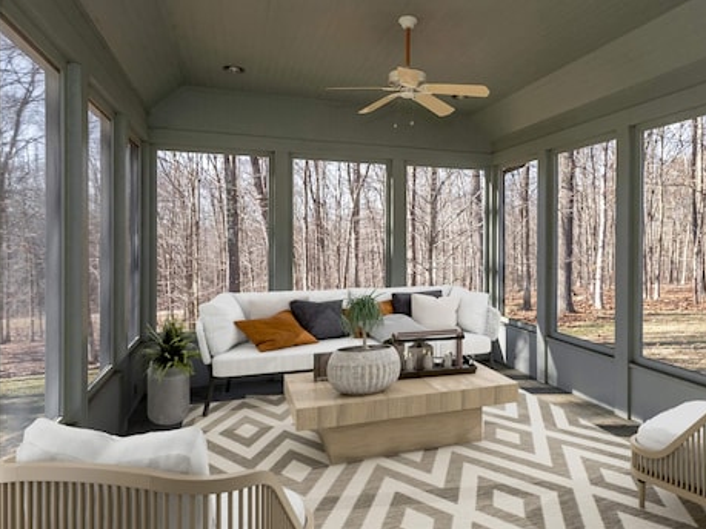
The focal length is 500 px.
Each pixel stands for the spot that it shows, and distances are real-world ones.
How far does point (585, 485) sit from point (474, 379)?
94cm

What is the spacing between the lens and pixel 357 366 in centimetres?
313

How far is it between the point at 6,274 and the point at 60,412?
2.91 ft

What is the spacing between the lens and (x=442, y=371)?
3.60 m

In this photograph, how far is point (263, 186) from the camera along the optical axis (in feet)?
17.6

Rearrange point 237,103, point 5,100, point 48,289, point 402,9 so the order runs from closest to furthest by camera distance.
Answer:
point 5,100, point 48,289, point 402,9, point 237,103

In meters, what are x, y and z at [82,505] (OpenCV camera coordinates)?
(-0.65, 0.58, 1.29)

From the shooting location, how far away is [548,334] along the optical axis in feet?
16.2

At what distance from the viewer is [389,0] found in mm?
3067

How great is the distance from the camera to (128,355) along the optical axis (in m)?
4.22

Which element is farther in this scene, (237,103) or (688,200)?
(237,103)

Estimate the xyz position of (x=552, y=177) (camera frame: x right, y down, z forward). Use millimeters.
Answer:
(2025, -880, 4887)

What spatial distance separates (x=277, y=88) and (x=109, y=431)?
10.9 feet

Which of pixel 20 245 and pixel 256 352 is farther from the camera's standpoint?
pixel 256 352

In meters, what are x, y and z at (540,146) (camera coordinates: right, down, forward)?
(1.92, -1.20, 4.95)

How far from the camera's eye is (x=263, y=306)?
4.82m

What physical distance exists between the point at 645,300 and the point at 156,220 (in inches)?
176

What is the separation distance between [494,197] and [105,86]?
4.20 m

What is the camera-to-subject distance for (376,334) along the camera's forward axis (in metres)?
4.83

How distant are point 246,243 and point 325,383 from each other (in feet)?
7.50

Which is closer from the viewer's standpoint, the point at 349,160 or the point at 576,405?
the point at 576,405

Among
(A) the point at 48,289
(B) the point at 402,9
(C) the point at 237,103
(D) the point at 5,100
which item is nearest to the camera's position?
(D) the point at 5,100

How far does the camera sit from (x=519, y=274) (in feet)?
18.1
